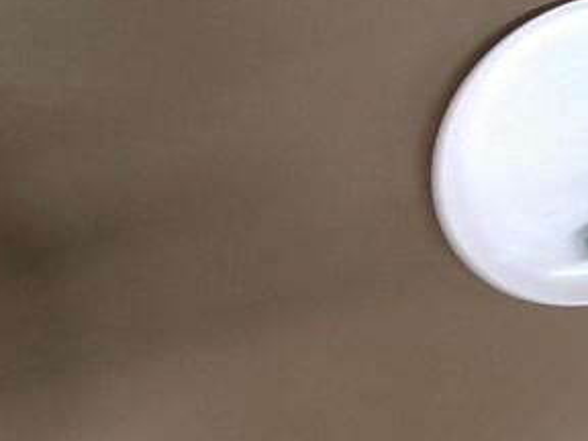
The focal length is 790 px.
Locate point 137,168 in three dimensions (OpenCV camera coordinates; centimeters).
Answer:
(-9.2, -3.0, 46.9)

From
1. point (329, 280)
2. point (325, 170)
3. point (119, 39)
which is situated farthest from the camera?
point (329, 280)

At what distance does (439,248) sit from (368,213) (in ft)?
0.167

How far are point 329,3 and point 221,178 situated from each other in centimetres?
11.7

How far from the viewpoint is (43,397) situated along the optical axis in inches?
21.19

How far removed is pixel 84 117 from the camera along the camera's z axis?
0.457 m

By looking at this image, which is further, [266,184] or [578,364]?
[578,364]

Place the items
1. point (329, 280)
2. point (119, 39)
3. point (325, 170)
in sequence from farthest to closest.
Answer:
1. point (329, 280)
2. point (325, 170)
3. point (119, 39)

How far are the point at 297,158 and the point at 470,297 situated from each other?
0.474ft

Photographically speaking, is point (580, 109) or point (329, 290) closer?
point (580, 109)

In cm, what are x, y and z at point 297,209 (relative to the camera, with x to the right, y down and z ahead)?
(0.2, -0.6, 48.0)

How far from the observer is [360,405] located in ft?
1.770

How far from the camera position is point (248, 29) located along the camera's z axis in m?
0.437

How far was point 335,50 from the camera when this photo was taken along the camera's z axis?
441 millimetres

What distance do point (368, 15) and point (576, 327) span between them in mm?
244

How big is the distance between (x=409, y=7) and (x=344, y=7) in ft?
0.114

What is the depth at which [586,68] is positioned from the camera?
441mm

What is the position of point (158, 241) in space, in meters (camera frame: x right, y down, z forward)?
(-0.084, 0.014, 0.489)

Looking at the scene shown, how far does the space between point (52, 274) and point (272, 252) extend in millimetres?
141

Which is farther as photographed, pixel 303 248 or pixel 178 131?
pixel 303 248

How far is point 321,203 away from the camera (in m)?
0.478

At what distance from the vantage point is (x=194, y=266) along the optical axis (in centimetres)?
49.6

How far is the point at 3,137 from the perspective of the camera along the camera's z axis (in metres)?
0.461
